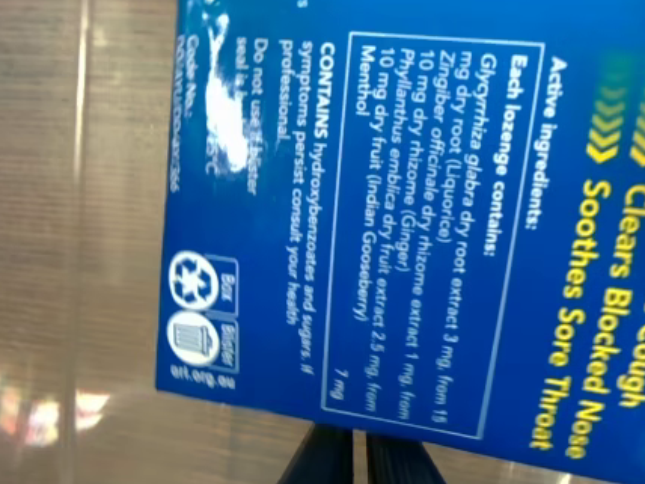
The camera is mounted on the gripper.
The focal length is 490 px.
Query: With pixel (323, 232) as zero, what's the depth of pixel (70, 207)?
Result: Pixel (70, 207) is 103 millimeters farther back.
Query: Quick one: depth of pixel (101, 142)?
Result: 161 millimeters from the camera.
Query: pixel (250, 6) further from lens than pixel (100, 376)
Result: Nope.
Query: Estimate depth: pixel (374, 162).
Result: That's 62 millimeters.
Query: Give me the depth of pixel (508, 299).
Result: The camera is 61 millimeters from pixel (508, 299).
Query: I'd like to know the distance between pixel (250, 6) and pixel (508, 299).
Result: Looks like 50 millimeters.
